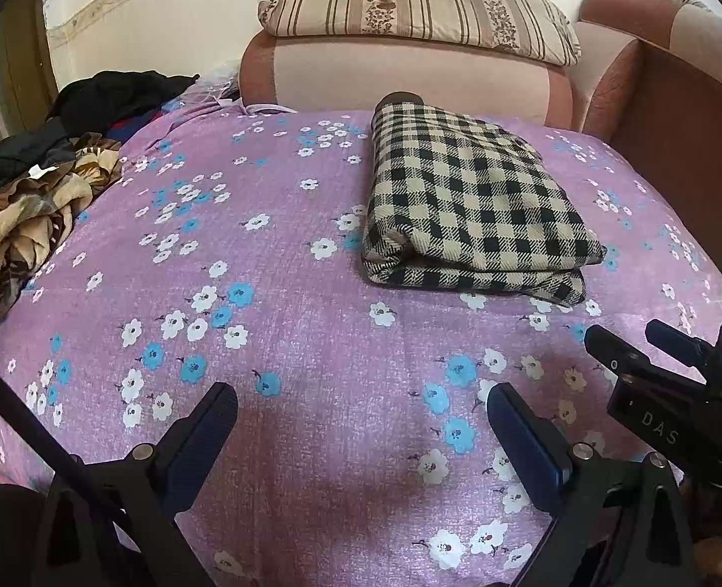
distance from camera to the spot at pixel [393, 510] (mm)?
Around 136 mm
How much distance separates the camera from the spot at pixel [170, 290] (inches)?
Around 9.5 in
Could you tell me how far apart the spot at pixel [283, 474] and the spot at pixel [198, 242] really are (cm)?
Around 23.8 cm
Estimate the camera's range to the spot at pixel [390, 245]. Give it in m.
Around 0.216 m
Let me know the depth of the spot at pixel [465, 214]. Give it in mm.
Around 237 mm
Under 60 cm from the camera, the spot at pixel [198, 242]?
Yes
